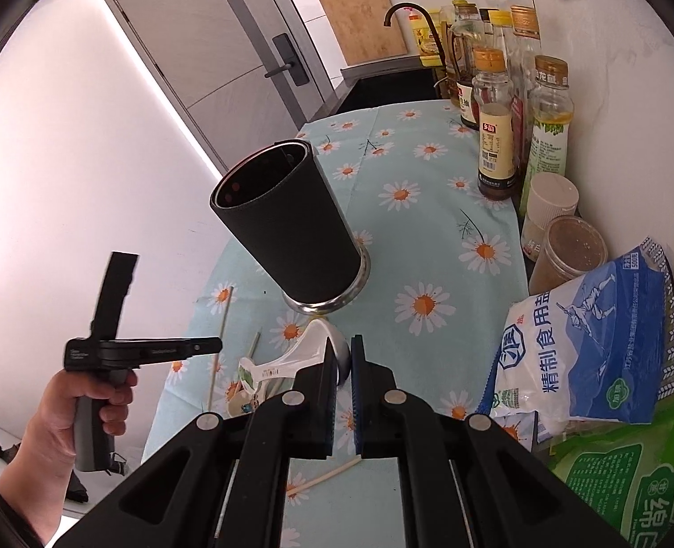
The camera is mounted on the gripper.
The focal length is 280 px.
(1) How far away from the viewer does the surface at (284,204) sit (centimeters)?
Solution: 20.9
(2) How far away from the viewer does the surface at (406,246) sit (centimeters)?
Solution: 32.8
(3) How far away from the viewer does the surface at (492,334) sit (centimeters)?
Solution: 22.9
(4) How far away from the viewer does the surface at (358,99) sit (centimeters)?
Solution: 81.2
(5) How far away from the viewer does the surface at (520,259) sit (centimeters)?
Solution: 25.3
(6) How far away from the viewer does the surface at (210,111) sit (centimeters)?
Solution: 121.7
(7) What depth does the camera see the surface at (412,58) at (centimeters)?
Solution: 79.1
